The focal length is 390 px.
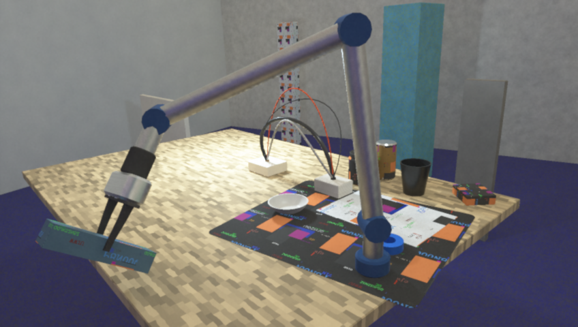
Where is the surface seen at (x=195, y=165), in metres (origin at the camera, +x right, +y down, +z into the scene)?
(-0.358, 0.009, 1.502)

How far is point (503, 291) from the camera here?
178.0cm

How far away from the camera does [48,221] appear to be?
0.664 m

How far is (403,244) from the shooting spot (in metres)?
0.850

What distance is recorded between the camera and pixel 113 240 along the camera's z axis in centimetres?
70.1

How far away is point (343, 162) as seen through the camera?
4.843 ft

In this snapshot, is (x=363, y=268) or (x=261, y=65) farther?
(x=363, y=268)

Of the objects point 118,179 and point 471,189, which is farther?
point 471,189

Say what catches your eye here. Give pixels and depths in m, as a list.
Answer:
- box (474, 194): 1.069 m
- cup (414, 176): 1.112 m
- bowl (287, 203): 1.108 m

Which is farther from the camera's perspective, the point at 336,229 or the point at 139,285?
the point at 336,229

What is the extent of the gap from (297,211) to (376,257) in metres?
0.318

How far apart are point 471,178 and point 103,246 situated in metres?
1.994

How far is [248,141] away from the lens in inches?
72.45

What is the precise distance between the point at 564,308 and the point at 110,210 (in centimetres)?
182.6

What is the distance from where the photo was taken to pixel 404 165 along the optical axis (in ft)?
3.677

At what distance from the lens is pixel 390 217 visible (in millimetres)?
1011

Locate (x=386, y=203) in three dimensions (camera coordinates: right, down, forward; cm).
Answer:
(27.3, 11.1, 109.9)

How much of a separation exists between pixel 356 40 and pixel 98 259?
1.902ft
